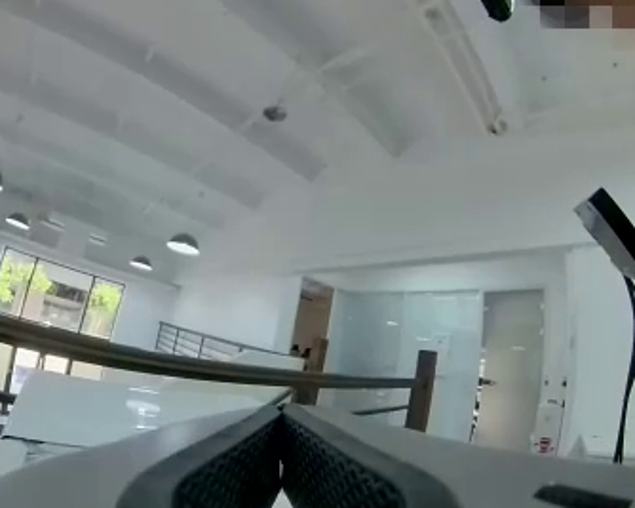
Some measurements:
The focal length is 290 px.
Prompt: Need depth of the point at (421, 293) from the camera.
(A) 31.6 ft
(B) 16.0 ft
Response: B

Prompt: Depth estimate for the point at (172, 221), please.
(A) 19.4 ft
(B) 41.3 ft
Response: A

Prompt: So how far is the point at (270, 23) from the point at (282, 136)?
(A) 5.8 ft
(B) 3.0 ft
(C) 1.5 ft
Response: A

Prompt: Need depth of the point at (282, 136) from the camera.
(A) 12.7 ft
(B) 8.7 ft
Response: A

